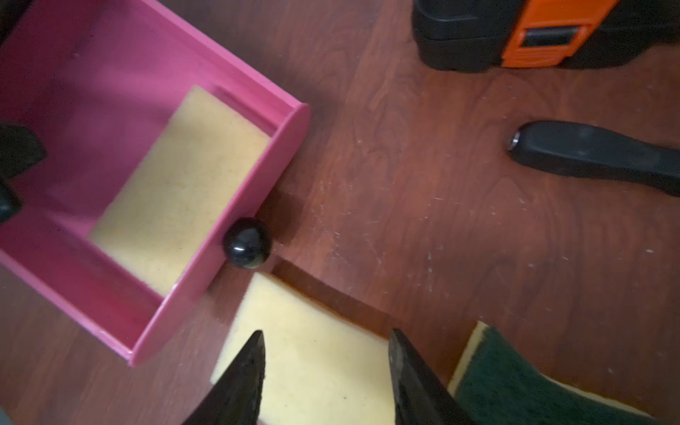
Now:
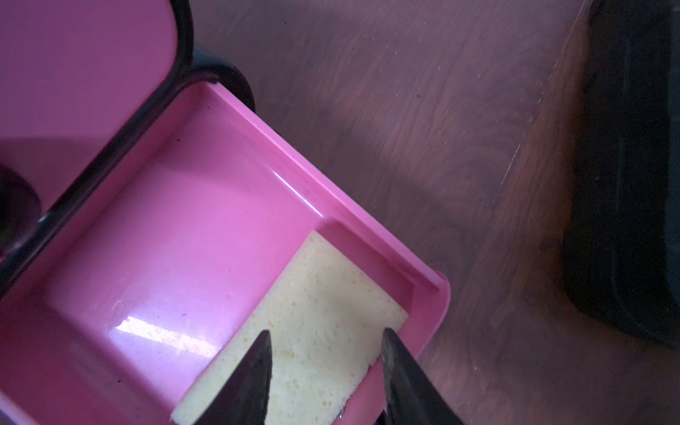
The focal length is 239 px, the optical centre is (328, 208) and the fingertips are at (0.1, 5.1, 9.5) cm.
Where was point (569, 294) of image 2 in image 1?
[425, 63]
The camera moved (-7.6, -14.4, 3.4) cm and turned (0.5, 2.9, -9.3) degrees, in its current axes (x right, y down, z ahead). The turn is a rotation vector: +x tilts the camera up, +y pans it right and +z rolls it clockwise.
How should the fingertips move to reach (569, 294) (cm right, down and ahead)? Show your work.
Match in image 1: (425, 63)
Lens distortion: small, but non-square pixels can throw off triangulation
Depth by eye ~ 15.2 cm
Right of the camera ~ 15.4 cm
Down from the camera ~ 5.1 cm
From the fingertips = (right, down, depth) - fingertips = (15.4, 5.1, 15.2) - (0.1, 5.1, 9.5) = (15.3, 0.0, 5.7) cm
Would the fingertips close on that exact spot? no
